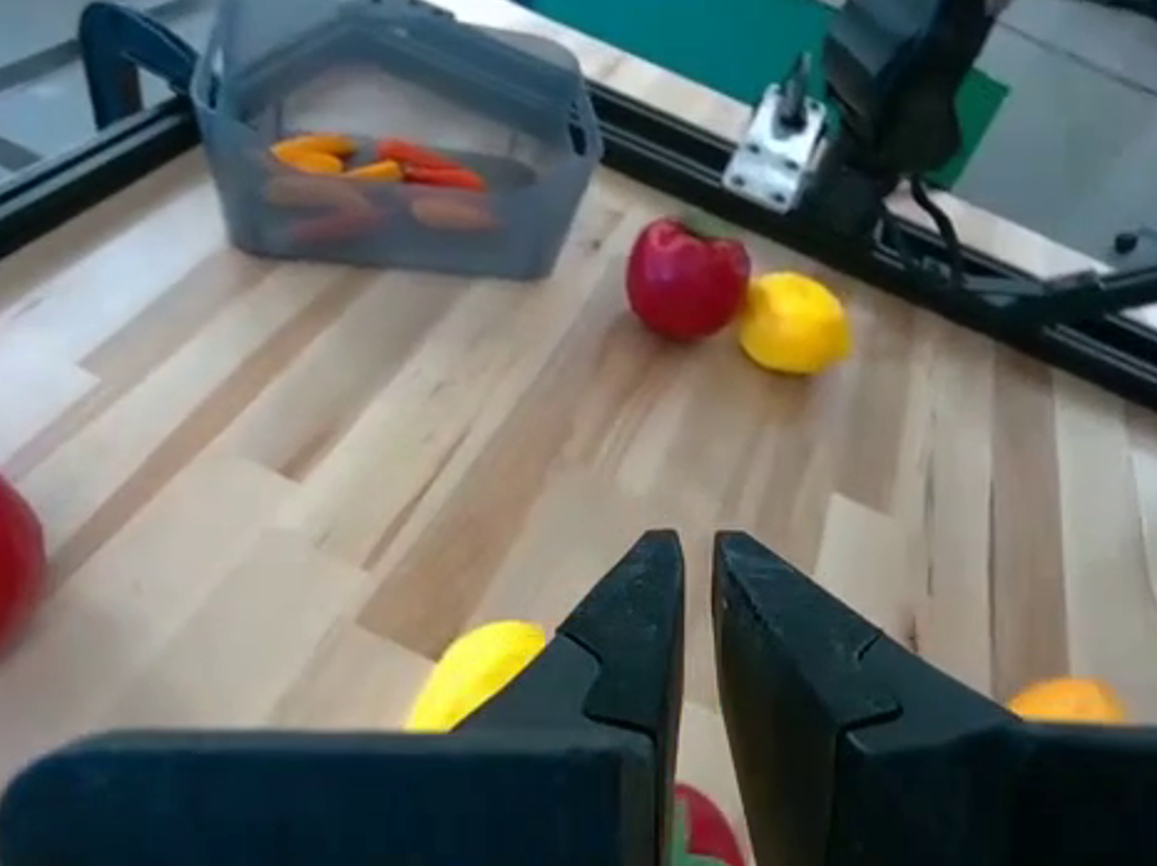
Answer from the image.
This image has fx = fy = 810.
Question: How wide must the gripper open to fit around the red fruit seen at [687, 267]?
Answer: Approximately 0.065 m

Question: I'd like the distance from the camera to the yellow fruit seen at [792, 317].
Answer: Approximately 0.441 m

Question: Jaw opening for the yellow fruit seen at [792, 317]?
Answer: Approximately 0.059 m

